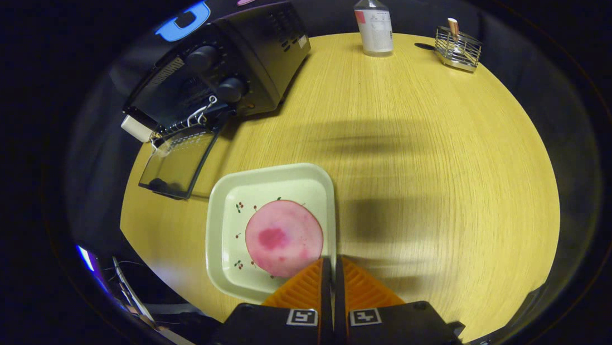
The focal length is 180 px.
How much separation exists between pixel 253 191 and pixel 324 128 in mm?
116

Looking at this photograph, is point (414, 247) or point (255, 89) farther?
point (255, 89)

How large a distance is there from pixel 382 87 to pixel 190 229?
362 mm

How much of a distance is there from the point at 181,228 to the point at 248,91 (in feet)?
0.840

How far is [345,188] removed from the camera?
161 millimetres

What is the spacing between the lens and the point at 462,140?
0.442ft

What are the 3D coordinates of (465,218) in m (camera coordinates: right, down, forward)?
(0.130, 0.040, 0.103)

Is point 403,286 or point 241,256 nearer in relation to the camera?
point 403,286

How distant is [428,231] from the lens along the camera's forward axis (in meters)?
0.113

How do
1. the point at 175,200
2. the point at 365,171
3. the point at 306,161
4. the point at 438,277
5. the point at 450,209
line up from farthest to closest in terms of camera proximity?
the point at 175,200, the point at 306,161, the point at 365,171, the point at 450,209, the point at 438,277

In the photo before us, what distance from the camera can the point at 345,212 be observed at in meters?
0.150

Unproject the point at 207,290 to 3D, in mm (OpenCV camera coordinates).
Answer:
(-146, 175, 170)

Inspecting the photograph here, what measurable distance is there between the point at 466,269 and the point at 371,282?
0.087m

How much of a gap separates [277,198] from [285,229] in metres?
0.037

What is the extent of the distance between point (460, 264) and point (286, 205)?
0.560 feet

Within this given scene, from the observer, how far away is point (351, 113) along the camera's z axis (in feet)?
0.678

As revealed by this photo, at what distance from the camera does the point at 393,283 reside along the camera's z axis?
10.4cm

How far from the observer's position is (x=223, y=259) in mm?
175

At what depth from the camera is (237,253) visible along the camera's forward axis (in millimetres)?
171

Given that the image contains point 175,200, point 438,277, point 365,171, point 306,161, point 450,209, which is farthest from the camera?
point 175,200

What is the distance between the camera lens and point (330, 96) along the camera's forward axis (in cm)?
23.9

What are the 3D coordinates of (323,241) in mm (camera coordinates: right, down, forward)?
(13, 67, 145)

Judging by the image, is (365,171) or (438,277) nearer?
(438,277)
